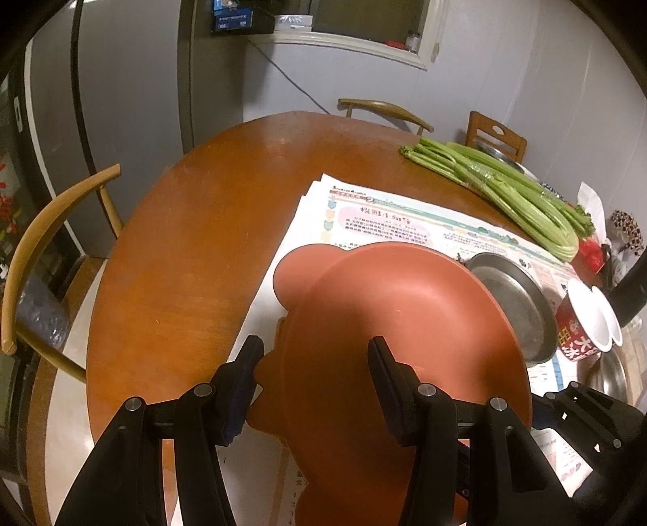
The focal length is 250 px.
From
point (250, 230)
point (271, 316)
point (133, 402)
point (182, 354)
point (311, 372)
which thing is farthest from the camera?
point (250, 230)

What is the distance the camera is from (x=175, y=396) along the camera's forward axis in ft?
0.409

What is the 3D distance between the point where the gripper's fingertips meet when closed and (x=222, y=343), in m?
0.070

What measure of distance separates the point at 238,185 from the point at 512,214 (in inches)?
17.87

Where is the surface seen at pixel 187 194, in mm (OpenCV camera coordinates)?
(-157, -98, 255)

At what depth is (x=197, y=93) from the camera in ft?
1.926

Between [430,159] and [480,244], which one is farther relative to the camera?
[430,159]

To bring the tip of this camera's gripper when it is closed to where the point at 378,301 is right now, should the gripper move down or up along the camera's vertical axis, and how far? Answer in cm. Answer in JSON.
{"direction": "up", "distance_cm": 2.1}

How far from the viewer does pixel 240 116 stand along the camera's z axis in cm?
107.2

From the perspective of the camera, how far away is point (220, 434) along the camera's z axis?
0.205 feet

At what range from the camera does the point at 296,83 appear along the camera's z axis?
99.1cm

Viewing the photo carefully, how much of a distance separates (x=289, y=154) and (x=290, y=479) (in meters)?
0.394

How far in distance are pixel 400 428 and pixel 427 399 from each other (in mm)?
13

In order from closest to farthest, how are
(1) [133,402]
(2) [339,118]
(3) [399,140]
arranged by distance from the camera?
(1) [133,402] < (3) [399,140] < (2) [339,118]

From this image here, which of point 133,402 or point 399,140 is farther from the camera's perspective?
point 399,140

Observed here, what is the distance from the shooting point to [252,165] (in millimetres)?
316

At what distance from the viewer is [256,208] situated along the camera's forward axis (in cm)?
25.2

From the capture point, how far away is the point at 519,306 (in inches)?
8.43

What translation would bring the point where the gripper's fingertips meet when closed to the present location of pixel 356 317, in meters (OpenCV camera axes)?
(0.020, -0.013, 0.000)

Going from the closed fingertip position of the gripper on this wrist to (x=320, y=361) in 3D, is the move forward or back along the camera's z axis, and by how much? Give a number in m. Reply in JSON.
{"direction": "back", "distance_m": 0.020}

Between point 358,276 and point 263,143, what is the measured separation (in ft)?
1.141

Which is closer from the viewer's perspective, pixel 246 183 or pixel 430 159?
pixel 246 183

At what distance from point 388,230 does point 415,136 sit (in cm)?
51.5

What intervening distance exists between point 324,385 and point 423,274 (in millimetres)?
89

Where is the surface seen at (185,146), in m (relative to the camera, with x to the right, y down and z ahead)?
(-0.428, -0.417, 0.638)

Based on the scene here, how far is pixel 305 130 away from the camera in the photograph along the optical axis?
45.0 cm

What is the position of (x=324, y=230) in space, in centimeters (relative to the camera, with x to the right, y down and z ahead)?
(0.5, -4.5, 24.2)
